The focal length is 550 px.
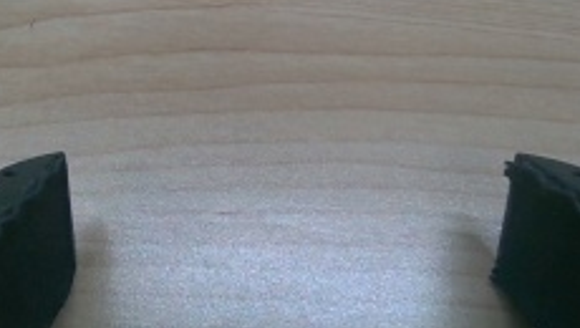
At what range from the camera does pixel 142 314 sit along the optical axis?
0.098 m

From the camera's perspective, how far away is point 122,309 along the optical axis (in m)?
0.098

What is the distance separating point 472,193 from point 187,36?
0.073m

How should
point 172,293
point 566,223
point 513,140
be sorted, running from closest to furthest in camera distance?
point 566,223
point 172,293
point 513,140

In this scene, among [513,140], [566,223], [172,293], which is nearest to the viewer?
[566,223]

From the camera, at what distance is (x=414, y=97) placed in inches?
4.97

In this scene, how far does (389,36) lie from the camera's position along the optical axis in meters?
0.134

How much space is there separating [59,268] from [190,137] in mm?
44

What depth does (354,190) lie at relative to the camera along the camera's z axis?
0.114 meters

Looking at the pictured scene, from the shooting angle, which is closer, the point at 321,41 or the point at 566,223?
the point at 566,223

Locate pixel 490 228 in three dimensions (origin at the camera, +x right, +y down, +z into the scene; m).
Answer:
(0.039, 0.013, 0.113)

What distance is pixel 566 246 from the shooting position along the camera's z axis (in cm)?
7.8

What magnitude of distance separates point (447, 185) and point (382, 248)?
2.0 cm

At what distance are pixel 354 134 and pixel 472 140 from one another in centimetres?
2.6

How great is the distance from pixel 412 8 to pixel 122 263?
0.302 ft

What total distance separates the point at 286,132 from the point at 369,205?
23 millimetres

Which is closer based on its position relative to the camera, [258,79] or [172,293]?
[172,293]

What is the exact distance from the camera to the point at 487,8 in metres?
0.140

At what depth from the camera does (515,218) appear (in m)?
0.088

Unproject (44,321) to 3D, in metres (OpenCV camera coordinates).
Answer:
(-0.035, 0.023, 0.076)

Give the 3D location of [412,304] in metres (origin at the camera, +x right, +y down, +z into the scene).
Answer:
(0.022, 0.026, 0.104)

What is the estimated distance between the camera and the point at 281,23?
133mm

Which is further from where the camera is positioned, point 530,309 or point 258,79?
point 258,79
